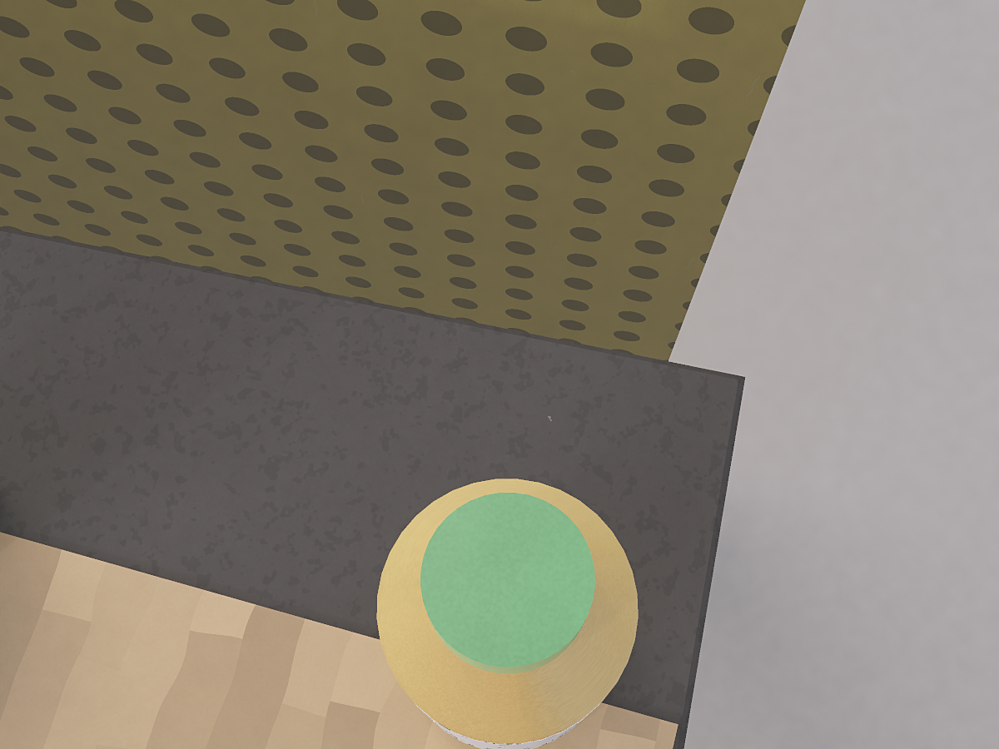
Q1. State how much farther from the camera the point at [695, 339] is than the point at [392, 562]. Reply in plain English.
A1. With the point at [392, 562] set to zero depth, the point at [695, 339] sits at 975 mm.

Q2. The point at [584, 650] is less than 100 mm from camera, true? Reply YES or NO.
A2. NO.

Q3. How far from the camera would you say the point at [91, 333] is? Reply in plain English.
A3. The image puts the point at [91, 333] at a depth of 361 mm.

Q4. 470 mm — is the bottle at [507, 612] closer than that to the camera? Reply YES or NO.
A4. YES.

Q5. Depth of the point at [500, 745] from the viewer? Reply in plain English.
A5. The estimated depth of the point at [500, 745] from the camera is 262 mm.

